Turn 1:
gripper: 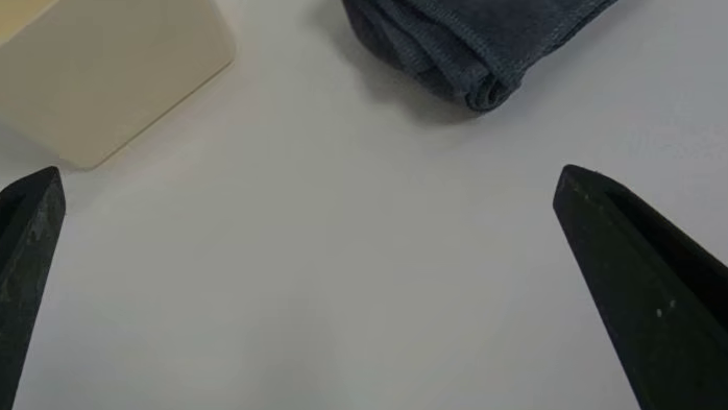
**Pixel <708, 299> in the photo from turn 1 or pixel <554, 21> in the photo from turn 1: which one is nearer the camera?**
pixel <708, 299> in the photo from turn 1

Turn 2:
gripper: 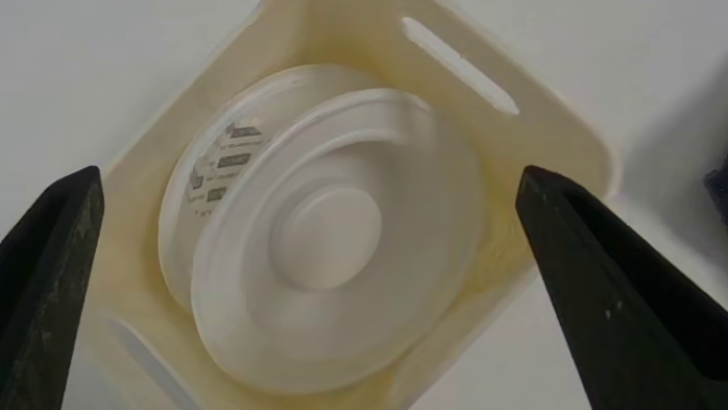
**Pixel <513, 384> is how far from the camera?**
0.266 m

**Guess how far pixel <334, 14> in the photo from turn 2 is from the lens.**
0.196 m

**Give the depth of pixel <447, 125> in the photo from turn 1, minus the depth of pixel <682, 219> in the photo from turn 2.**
0.046 m

